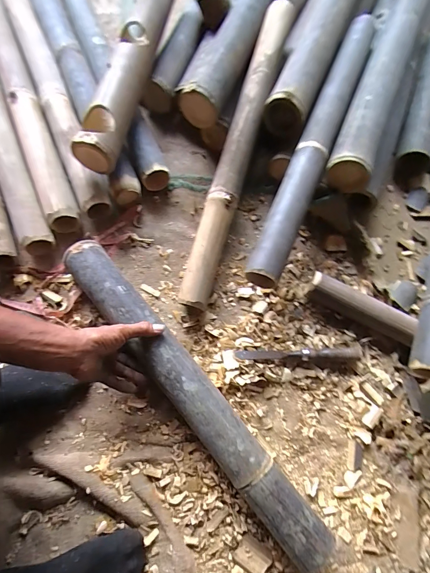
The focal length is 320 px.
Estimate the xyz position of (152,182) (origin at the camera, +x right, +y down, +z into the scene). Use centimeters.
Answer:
(-12.1, -20.1, 64.9)

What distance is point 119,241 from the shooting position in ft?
2.079

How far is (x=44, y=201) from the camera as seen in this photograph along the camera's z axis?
1.994ft

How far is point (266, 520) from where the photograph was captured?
0.431 m

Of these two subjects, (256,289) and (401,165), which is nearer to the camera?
(256,289)

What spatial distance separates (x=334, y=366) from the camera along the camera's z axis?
1.877 feet

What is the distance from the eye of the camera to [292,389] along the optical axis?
21.91 inches

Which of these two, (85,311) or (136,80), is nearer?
(85,311)

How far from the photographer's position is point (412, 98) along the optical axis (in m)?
0.717

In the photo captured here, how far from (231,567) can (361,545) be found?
214 mm

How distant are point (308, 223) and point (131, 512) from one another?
0.616 metres

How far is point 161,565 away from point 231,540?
11.3 centimetres

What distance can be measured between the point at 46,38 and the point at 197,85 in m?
0.401

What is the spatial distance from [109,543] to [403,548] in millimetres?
464

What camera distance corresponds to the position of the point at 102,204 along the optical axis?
2.014 ft

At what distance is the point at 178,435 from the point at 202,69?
2.186ft

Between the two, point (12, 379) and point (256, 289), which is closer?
point (12, 379)

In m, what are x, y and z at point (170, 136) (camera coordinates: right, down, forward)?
(-0.095, -0.325, 0.733)

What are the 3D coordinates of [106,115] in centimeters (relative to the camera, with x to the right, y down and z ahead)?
(-19.0, -30.0, 60.1)

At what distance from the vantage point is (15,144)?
65.5cm

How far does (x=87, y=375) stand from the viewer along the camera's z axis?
17.62 inches
